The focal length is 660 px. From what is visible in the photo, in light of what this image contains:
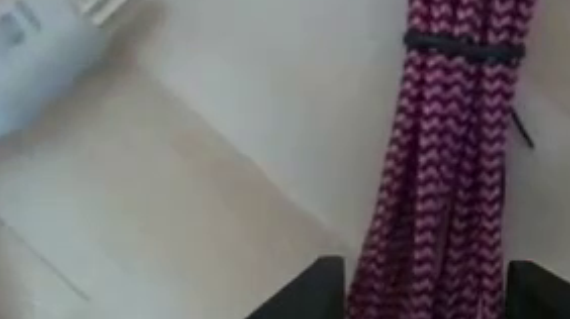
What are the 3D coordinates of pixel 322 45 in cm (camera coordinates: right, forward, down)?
(0.7, 11.3, -1.9)

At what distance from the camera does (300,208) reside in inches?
4.68

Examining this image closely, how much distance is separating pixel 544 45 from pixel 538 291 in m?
0.041

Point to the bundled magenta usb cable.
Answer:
(455, 110)

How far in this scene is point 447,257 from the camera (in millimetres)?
104

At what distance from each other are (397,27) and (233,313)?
0.061m

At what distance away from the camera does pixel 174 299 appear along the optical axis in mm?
128

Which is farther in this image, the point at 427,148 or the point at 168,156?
the point at 168,156

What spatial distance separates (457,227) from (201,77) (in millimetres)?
52

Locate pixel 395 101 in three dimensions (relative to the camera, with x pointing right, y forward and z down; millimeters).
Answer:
(19, 111, -10)

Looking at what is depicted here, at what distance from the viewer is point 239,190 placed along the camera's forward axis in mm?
121

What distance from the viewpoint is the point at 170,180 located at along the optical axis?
0.408 ft

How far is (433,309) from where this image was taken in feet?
0.346

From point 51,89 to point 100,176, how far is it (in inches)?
0.70

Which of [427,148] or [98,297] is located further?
[98,297]

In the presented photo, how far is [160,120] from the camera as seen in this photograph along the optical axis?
123 millimetres

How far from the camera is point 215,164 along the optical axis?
122mm
